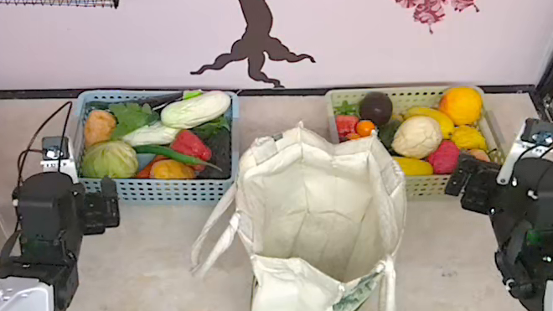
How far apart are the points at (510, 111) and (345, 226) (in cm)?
45.5
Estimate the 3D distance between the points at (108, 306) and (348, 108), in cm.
55.5
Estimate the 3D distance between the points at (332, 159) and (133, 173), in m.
0.360
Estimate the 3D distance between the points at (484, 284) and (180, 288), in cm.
48.4
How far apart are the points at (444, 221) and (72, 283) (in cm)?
63.9
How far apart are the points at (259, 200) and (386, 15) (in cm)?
49.8
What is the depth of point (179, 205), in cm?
105.2
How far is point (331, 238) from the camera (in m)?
1.018
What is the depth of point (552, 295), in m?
0.620
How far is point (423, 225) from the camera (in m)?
1.040
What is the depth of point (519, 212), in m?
0.688
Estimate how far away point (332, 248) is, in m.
1.005
